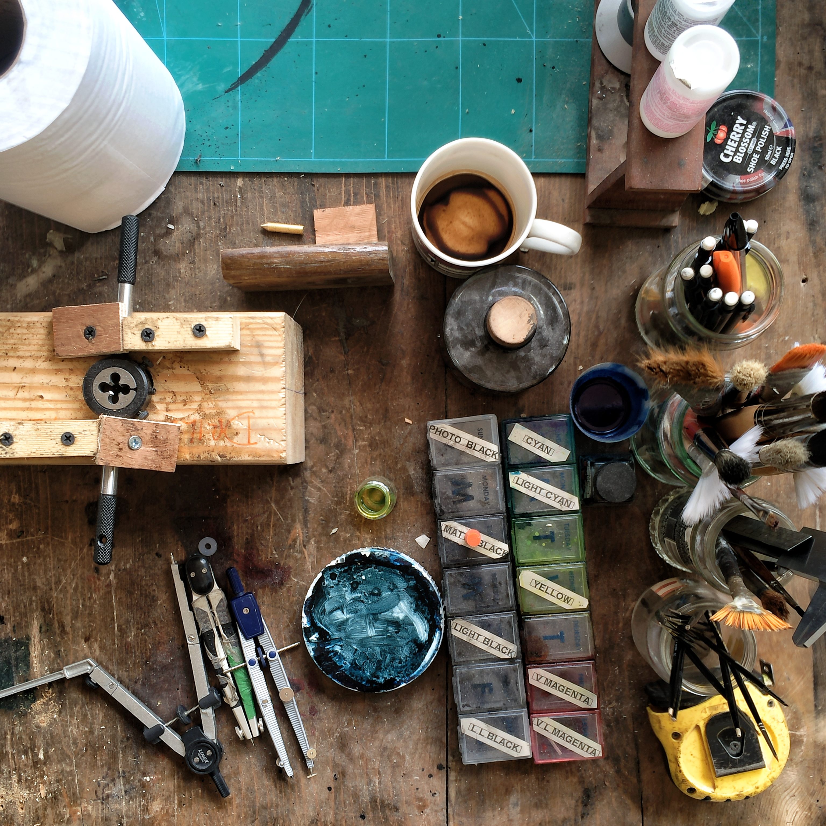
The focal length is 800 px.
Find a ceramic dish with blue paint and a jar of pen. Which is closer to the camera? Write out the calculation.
Ceramic dish with blue paint: pixel (373, 620), depth ~ 55.8 cm
Jar of pen: pixel (712, 291), depth ~ 46.1 cm
Depths: 46.1 < 55.8
Answer: jar of pen
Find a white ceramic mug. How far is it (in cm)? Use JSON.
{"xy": [509, 187], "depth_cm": 52.4}
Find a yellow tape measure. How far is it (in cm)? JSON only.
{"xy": [720, 750], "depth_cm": 54.2}
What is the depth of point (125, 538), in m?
0.572
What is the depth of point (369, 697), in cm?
56.9
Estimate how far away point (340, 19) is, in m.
0.566
